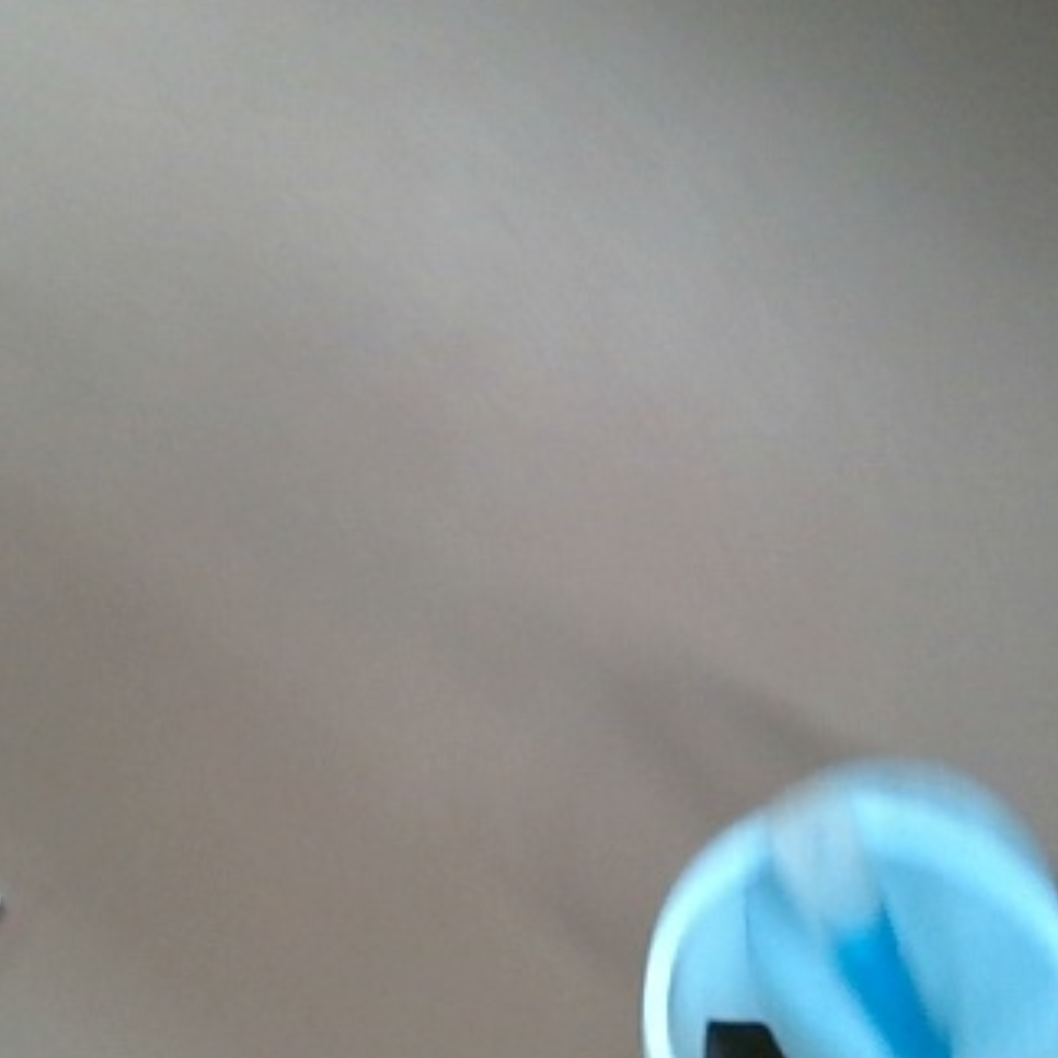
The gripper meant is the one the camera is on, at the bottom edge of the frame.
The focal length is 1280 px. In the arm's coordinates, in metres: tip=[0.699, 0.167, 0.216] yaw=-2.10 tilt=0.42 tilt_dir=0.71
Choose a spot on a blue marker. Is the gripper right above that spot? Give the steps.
Blue marker: at (823, 862)
Spot straight below the gripper: (674, 806)
Offset right in the picture ≈ 0.049 m
Offset up in the picture ≈ 0.004 m
Picture right, in the arm's axes = (cos(yaw), sin(yaw)) = (cos(-2.10), sin(-2.10)) = (-0.505, -0.863)
Picture up, in the arm's axes = (-sin(yaw), cos(yaw)) = (0.863, -0.505)
Move = offset right * picture right + offset up * picture up = 0.049 * (-0.505, -0.863) + 0.004 * (0.863, -0.505) = (-0.021, -0.044) m
New position = tip + move = (0.699, 0.167) + (-0.021, -0.044) = (0.678, 0.123) m
Distance to move = sqrt((-0.021)^2 + (-0.044)^2) = 0.049 m
Lined up (within 0.02 m)? 0.049 >= 0.02, so no
